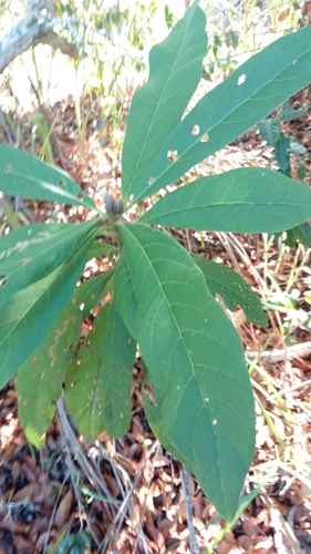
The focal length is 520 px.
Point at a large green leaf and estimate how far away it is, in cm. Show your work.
Location: (192, 366)
Opposite edges: (147, 228), (234, 514)
Apparent size = sqrt((234 - 147)^2 + (514 - 228)^2) = 299 px
Actual size: about 16.8 cm
Depth = focal length * actual size / apparent size = 520 * 16.8 / 299 = 29.2 cm
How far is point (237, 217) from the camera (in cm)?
33.3
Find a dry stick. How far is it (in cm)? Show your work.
Location: (80, 453)
Opposite edges: (56, 402), (112, 499)
Apparent size = sqrt((112 - 56)^2 + (499 - 402)^2) = 112 px
Actual size: about 11.6 cm
Depth = focal length * actual size / apparent size = 520 * 11.6 / 112 = 53.9 cm
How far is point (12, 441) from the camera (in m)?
0.579
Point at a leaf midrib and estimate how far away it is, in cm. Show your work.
Location: (185, 350)
Opposite edges: (125, 226), (225, 503)
Apparent size = sqrt((225 - 125)^2 + (503 - 226)^2) = 294 px
Actual size: about 16.3 cm
Depth = focal length * actual size / apparent size = 520 * 16.3 / 294 = 28.8 cm
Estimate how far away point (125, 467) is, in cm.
55.8
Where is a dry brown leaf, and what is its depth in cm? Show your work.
Location: (63, 511)
Opposite edges: (58, 527), (70, 491)
Apparent size = sqrt((70 - 58)^2 + (527 - 491)^2) = 38 px
Actual size: about 4.0 cm
Depth = focal length * actual size / apparent size = 520 * 4.0 / 38 = 54.7 cm
